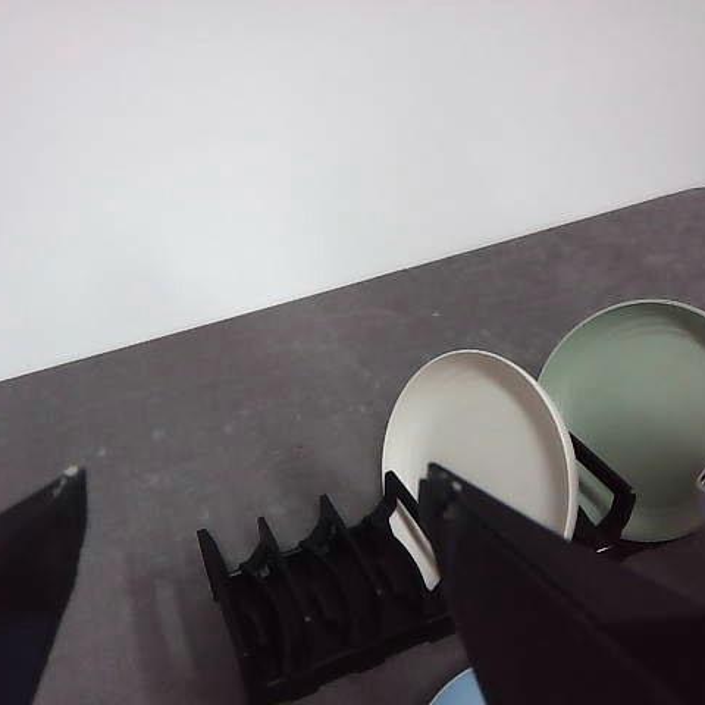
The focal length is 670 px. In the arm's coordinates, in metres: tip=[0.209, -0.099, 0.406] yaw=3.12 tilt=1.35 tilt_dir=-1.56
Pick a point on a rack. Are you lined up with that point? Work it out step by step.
Rack: at (332, 602)
Going straight down, the gripper lands: below the image
Offset right in the image ≈ 0.019 m
Offset up in the image ≈ 0.247 m
Image right, in the arm's axes = (cos(yaw), sin(yaw)) = (cos(3.12), sin(3.12)) = (-1.000, 0.022)
Image up, in the arm's axes = (-sin(yaw), cos(yaw)) = (-0.022, -1.000)
Move = offset right × image right + offset up × image up = 0.019 × (-1.000, 0.022) + 0.247 × (-0.022, -1.000) = (-0.024, -0.247) m
New position = tip + move = (0.209, -0.099) + (-0.024, -0.247) = (0.185, -0.346) m
Length of the move = √((-0.024)² + (-0.247)²) = 0.248 m
Lined up (within 0.02 m)? 0.248 ≥ 0.02, so no
